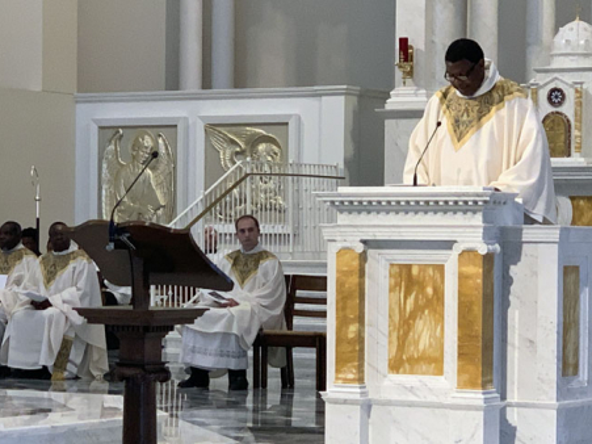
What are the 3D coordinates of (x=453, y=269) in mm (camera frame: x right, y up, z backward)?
(633, -193, -6311)

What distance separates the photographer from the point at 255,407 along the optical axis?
9717 mm

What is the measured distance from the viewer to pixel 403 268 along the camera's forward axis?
6423 mm

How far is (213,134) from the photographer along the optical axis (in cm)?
1716

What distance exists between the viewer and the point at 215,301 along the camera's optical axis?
11378 mm

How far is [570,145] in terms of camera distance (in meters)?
14.9

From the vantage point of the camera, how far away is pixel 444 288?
20.8 feet

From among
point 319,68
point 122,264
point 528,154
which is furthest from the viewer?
point 319,68

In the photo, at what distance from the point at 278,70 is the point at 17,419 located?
469 inches

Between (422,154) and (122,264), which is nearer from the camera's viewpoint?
(122,264)

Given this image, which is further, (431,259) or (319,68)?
(319,68)

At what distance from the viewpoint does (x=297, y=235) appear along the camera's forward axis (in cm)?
1577

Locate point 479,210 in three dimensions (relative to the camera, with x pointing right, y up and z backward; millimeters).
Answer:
(731, 44, -6242)

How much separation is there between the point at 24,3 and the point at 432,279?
12.5 metres

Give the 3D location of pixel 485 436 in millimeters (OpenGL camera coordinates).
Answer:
(752, -854, -6246)

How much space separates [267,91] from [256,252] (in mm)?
5469

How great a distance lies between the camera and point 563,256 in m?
6.35

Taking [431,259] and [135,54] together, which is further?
[135,54]

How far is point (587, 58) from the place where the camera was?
1484 cm

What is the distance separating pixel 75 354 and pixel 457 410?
6.03 metres

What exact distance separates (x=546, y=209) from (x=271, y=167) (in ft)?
30.6

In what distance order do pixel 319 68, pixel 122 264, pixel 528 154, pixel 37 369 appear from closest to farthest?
pixel 122 264 → pixel 528 154 → pixel 37 369 → pixel 319 68

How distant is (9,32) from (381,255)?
12432 millimetres
